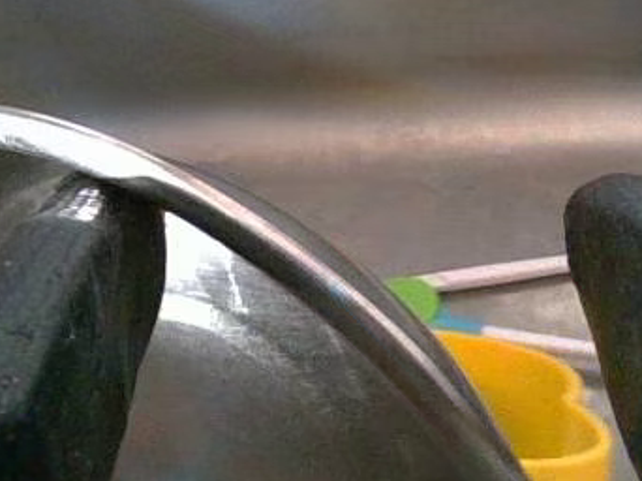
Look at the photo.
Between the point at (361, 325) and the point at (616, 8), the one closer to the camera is the point at (361, 325).
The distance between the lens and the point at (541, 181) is 292mm.
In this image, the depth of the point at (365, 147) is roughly 305mm.
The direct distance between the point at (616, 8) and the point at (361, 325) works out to 224mm.
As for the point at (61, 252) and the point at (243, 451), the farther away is the point at (243, 451).
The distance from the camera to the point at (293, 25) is 274mm.
